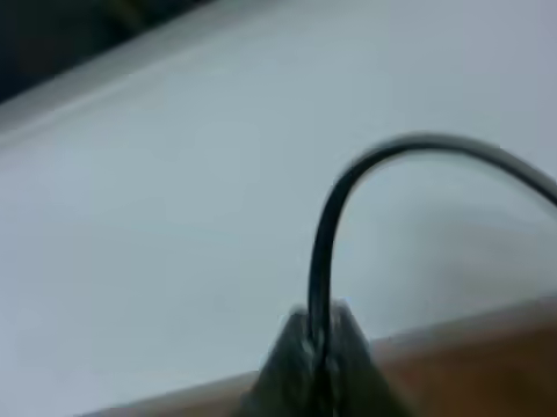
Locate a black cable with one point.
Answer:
(409, 146)

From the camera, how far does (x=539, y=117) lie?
0.866 ft

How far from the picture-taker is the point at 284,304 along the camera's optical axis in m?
0.393

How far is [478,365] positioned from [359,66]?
0.307 meters

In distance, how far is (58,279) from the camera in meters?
0.390

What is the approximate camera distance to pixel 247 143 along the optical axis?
29.5 centimetres

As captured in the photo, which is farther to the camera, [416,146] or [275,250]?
[275,250]

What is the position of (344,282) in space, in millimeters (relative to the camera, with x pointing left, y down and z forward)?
(-65, 73, 368)

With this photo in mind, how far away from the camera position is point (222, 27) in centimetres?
25.0

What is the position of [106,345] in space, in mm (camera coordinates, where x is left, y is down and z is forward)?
(196, 158, 448)

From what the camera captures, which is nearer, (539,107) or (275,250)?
(539,107)

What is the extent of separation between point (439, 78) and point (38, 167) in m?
0.318

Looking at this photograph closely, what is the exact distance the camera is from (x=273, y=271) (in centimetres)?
36.8

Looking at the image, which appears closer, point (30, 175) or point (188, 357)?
point (30, 175)

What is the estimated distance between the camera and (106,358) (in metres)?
0.462

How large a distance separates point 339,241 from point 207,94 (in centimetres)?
16.9

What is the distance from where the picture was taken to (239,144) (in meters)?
0.296

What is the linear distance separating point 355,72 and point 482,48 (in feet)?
0.285
